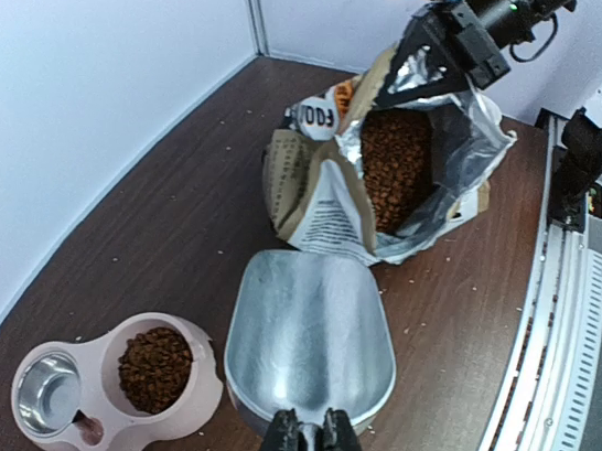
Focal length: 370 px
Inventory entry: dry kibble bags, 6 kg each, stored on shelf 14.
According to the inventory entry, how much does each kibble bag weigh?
Each kibble bag is listed at 6 kg.

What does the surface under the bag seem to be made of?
Dark wood or wood-look material

What is the depth value of point (372, 34)?
~74.7cm

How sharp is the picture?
Somewhat soft and grainy

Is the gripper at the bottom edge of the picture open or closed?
It looks closed, gripping the scoop in front of it.

